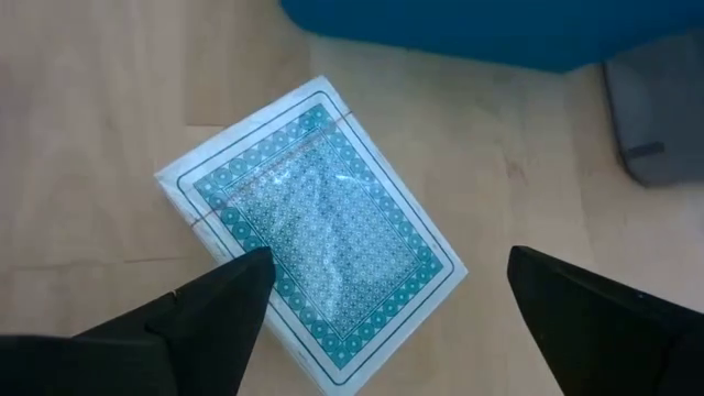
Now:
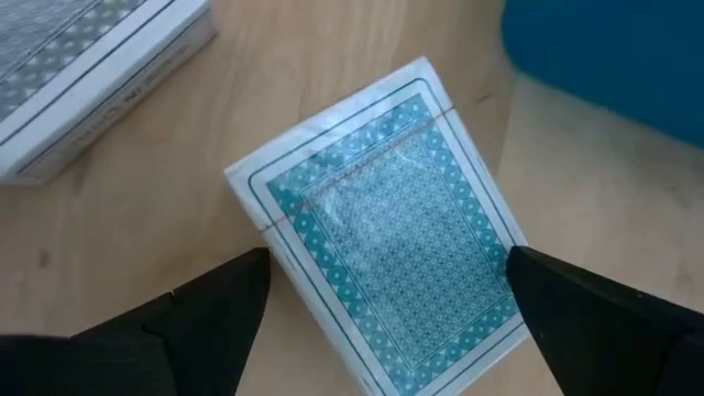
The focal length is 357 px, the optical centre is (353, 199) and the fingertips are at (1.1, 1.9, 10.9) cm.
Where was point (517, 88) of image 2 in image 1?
[312, 45]
